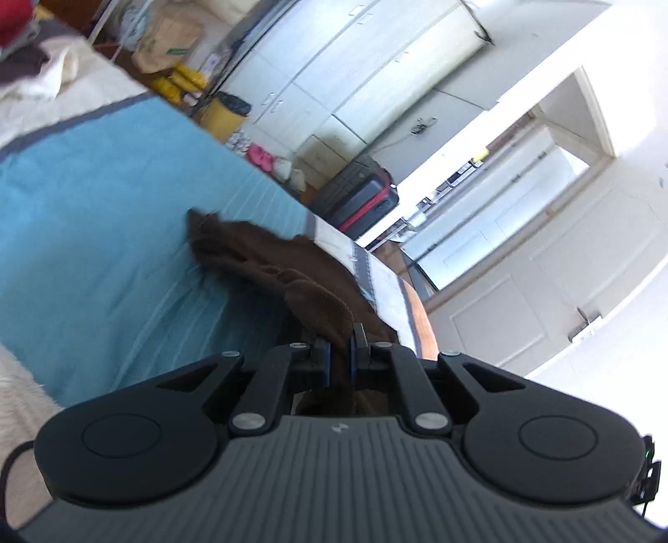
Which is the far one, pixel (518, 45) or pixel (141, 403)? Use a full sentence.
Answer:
Of pixel (518, 45) and pixel (141, 403), the one sitting further away is pixel (518, 45).
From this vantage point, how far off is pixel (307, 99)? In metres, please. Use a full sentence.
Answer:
From the lens, pixel (307, 99) is about 1.80 m away.
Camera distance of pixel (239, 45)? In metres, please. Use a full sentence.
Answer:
Measured from the camera, pixel (239, 45) is 1.49 m away.
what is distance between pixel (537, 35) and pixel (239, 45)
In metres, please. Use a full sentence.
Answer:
Pixel (537, 35) and pixel (239, 45) sit about 1.85 m from each other.
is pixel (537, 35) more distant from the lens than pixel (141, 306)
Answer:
Yes
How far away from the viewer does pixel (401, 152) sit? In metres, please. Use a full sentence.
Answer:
From the lens, pixel (401, 152) is about 1.78 m away.
